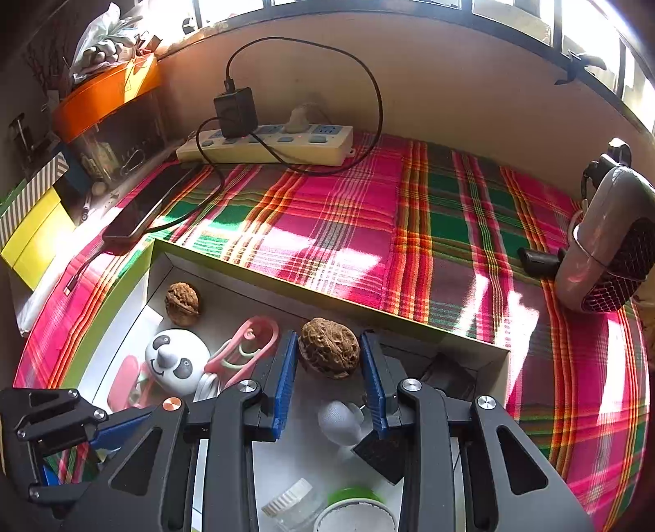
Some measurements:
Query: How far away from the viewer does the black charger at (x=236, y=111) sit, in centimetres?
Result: 25.9 centimetres, roughly.
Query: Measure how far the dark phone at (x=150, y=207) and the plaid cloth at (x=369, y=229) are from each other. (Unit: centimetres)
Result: ~24.1 centimetres
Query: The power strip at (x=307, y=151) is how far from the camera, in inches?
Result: Estimated at 10.2 inches.
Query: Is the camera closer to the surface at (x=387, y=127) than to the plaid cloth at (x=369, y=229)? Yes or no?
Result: no
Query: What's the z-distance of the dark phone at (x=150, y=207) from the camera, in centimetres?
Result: Somewhere near 22.8 centimetres.
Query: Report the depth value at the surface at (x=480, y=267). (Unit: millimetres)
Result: Roughly 174 millimetres from the viewpoint.
